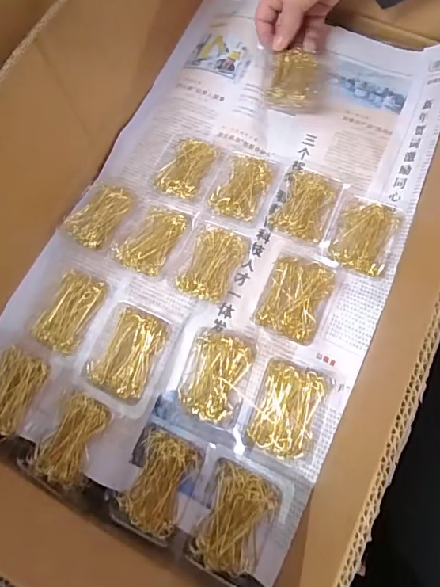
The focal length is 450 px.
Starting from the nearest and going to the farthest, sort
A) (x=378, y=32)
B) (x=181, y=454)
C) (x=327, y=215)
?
(x=181, y=454), (x=327, y=215), (x=378, y=32)

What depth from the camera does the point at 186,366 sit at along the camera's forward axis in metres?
0.418

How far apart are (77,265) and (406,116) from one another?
383mm

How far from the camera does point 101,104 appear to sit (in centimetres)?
44.6

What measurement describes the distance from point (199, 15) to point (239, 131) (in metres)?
0.183

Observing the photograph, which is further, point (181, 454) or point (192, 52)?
point (192, 52)

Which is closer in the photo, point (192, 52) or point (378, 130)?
point (378, 130)

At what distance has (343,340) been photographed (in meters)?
0.413

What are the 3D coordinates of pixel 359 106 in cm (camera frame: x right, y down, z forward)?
(15.9, -21.8, 47.7)

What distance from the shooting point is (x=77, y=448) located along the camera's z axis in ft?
1.342

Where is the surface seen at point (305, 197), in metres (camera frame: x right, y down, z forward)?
(0.086, -0.103, 0.440)

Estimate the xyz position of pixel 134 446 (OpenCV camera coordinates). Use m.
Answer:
(-0.074, 0.125, 0.421)

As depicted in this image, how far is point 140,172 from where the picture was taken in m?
0.482

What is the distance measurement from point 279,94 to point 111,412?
1.120 ft

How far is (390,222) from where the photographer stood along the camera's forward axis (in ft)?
1.386

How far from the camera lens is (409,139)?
45.5 cm

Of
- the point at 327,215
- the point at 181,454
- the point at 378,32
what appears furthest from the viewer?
the point at 378,32

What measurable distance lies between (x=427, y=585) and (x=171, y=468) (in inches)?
7.95

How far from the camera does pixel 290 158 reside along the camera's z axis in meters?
0.474

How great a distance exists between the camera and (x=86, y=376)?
40.3 cm

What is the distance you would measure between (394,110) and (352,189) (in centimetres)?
11.3

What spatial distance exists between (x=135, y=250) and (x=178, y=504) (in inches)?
8.73

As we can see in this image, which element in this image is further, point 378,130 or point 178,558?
point 378,130
